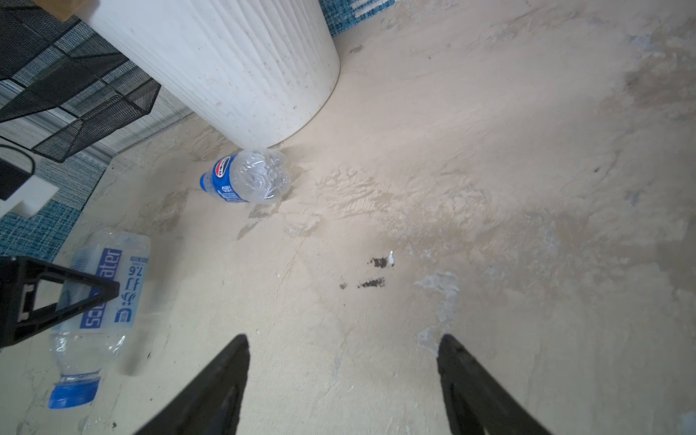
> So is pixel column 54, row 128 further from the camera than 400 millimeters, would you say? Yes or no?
yes
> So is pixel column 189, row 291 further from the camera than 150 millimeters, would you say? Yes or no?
yes
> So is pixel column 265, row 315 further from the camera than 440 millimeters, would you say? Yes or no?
no
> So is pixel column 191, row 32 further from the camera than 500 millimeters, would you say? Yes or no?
no
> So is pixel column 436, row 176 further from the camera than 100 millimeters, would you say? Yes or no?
yes
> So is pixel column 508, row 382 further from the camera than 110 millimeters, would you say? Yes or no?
yes
